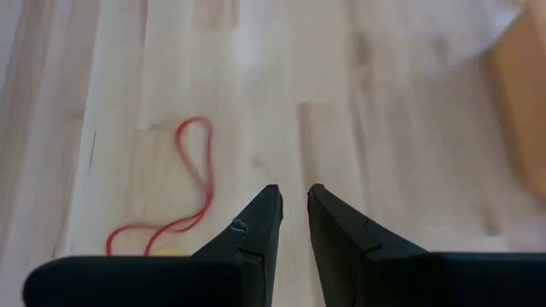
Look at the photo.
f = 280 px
Which is the more distant of the point at (366, 30) and the point at (473, 234)? Answer in a sentence. Answer: Of the pair the point at (366, 30) and the point at (473, 234), the one farther out is the point at (366, 30).
I need the depth offset of the point at (333, 26) relative to the point at (95, 200), please. Give it in metres. Answer in a sentence. Answer: The depth gap between the point at (95, 200) and the farther point at (333, 26) is 0.035 m.
What's the depth to the point at (101, 59)? Give it in metres. Answer in a sentence. Answer: In this image, the depth of the point at (101, 59) is roughly 0.246 m.
Give me the range from the camera to the point at (380, 69). Give it in metres. Answer in a sentence. Answer: In camera coordinates, the point at (380, 69) has a depth of 0.230 m.
How far is the point at (282, 130) from where the picture was taken? Give it in metres. Answer in a sentence. Answer: From where the picture was taken, the point at (282, 130) is about 0.219 m away.
